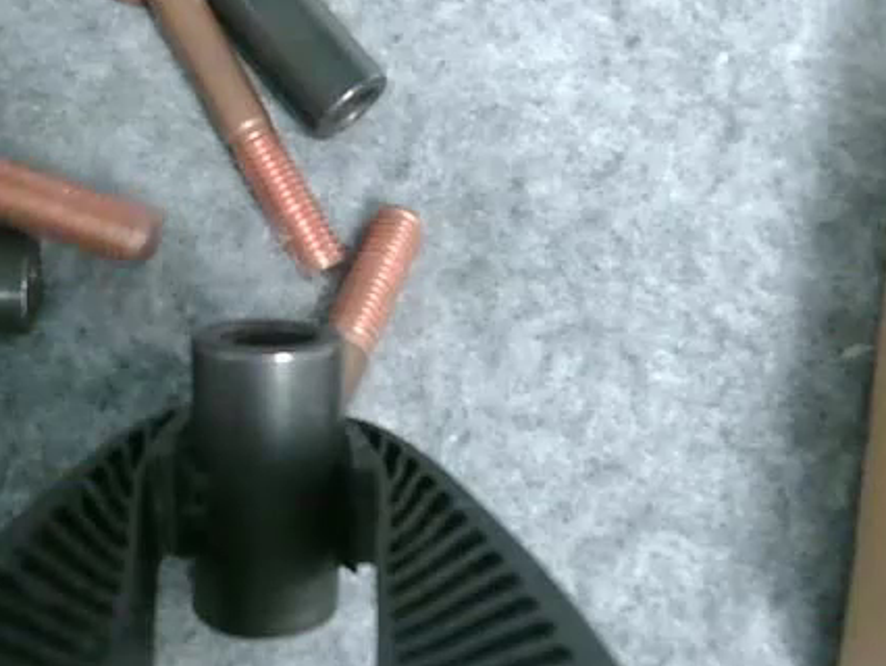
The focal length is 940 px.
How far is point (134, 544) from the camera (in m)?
0.098
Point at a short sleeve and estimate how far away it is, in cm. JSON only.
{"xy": [296, 38], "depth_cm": 16.6}
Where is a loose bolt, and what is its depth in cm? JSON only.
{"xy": [223, 96], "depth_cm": 16.7}
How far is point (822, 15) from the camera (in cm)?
21.7
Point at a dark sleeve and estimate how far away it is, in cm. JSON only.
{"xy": [265, 490], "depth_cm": 11.2}
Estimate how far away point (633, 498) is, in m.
0.163
